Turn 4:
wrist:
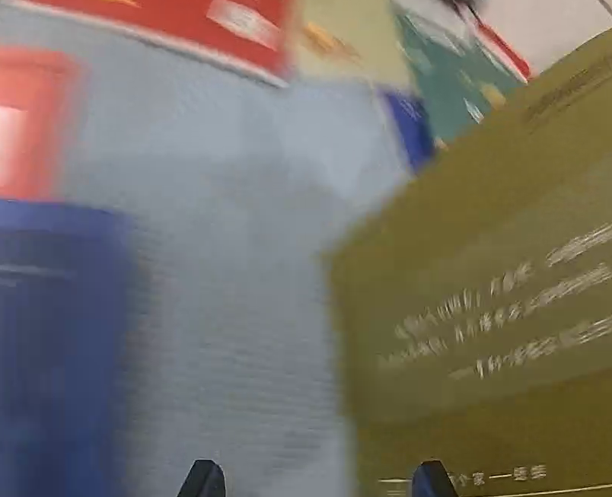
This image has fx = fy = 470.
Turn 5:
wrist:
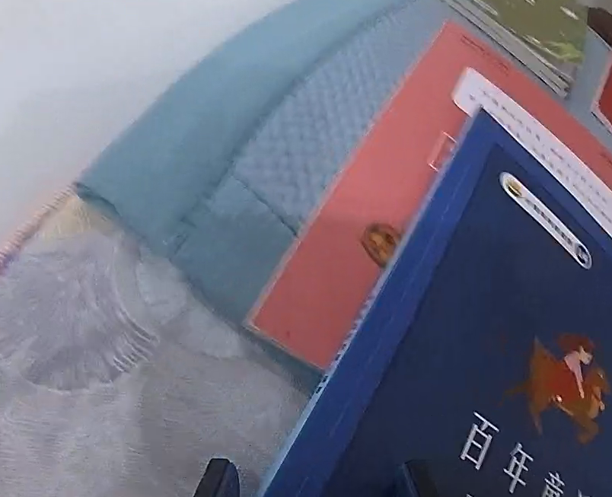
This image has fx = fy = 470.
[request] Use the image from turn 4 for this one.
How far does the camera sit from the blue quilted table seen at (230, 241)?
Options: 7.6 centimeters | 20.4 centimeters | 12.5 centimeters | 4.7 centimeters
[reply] 20.4 centimeters
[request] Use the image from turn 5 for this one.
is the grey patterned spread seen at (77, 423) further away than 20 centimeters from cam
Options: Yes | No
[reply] No
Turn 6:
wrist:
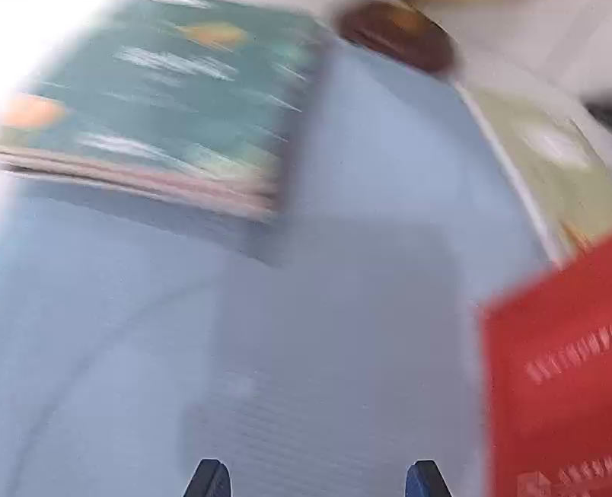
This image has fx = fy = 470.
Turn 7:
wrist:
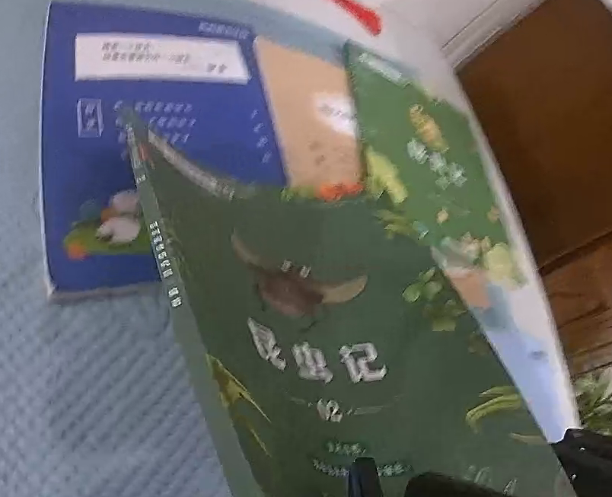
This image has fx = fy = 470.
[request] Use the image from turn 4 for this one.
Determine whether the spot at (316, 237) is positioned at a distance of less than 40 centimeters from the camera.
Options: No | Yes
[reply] Yes
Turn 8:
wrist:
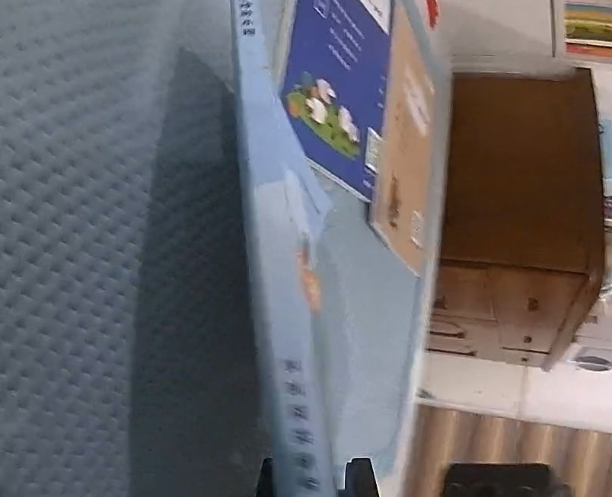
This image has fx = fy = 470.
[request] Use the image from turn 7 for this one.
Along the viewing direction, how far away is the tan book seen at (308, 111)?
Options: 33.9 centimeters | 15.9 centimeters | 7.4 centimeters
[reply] 33.9 centimeters
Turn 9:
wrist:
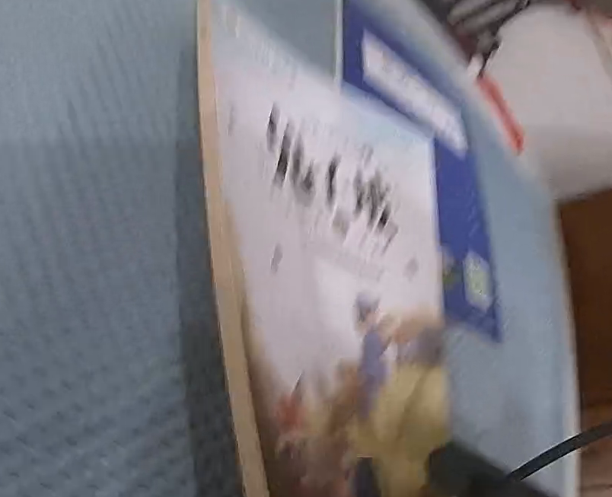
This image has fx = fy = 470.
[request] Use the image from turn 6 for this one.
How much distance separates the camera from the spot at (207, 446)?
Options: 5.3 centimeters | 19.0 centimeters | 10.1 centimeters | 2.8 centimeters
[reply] 19.0 centimeters
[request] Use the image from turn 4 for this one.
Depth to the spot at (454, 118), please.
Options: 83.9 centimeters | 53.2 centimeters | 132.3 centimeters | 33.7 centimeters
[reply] 33.7 centimeters
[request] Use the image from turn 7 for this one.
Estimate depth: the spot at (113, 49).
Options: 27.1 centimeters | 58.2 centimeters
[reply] 27.1 centimeters
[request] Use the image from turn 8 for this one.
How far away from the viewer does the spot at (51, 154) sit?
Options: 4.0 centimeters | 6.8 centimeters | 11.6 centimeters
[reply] 11.6 centimeters
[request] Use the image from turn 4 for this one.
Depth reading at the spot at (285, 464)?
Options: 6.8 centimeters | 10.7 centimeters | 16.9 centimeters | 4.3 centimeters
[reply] 16.9 centimeters
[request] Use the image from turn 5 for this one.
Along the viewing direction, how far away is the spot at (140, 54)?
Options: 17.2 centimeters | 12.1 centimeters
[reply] 17.2 centimeters
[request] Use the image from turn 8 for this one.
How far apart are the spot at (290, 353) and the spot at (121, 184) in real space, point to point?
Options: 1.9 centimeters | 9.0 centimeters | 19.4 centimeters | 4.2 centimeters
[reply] 9.0 centimeters
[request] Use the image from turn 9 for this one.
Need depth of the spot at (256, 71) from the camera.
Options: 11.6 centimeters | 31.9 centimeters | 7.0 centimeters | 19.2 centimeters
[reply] 19.2 centimeters
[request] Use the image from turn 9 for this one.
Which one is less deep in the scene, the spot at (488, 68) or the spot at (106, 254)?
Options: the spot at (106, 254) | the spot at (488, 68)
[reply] the spot at (106, 254)
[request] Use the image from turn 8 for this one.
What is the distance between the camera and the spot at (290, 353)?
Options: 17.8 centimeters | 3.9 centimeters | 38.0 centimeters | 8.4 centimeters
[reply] 8.4 centimeters
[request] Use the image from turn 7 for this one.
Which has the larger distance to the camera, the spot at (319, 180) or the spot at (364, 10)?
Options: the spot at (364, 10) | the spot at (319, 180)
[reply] the spot at (364, 10)
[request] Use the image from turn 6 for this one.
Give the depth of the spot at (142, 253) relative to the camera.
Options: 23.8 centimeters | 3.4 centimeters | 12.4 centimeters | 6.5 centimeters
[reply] 23.8 centimeters
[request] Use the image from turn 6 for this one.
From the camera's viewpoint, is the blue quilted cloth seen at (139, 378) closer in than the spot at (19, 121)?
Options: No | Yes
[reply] Yes
